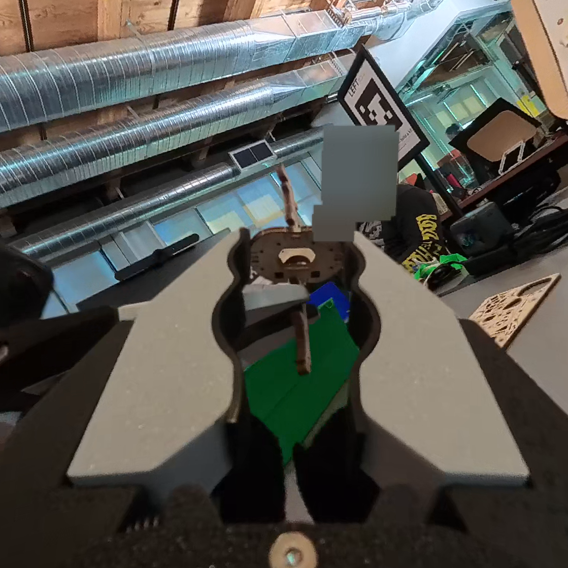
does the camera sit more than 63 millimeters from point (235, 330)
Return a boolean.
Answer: true
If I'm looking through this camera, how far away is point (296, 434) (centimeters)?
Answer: The camera is 44.4 centimeters from point (296, 434).
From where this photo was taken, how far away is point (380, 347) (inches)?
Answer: Roughly 3.4 inches.
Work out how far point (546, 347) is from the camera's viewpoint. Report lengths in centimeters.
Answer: 28.9 centimeters from the camera.
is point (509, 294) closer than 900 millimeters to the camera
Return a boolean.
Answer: true
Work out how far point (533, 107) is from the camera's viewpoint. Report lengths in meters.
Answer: I'd estimate 4.726 meters.
